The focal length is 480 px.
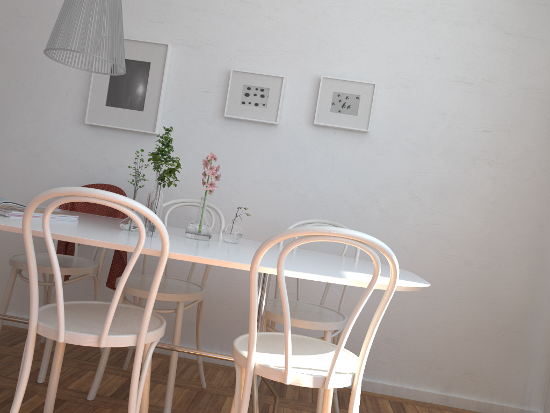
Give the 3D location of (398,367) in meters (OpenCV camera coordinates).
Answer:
(0.70, 0.86, 2.69)

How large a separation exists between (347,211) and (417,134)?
0.58 meters

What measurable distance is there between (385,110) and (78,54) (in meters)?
1.83

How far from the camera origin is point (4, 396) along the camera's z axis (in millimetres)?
1971

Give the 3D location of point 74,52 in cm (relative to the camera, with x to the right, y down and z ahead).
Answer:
(-119, -96, 283)

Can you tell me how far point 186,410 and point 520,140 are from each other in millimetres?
2229

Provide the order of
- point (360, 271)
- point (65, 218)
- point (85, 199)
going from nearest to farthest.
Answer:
point (85, 199) < point (360, 271) < point (65, 218)

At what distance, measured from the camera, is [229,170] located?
2757 mm

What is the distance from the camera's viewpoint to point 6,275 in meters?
2.86

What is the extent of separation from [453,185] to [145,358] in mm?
1948

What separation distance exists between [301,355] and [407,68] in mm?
1871

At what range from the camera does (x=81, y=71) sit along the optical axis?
111 inches

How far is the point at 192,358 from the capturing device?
2.76 metres

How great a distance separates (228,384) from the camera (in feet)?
8.11

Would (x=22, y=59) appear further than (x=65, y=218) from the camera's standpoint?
Yes

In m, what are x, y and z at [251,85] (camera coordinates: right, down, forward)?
(-0.13, -0.73, 2.70)

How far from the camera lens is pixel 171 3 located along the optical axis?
2.78 meters

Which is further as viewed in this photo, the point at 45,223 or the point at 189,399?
the point at 189,399

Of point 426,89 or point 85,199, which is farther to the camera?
point 426,89

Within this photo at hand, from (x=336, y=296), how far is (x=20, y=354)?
1696 mm

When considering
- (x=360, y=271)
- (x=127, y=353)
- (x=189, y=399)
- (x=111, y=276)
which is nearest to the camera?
(x=360, y=271)

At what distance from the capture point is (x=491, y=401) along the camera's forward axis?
265cm

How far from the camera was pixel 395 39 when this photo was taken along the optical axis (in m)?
2.68
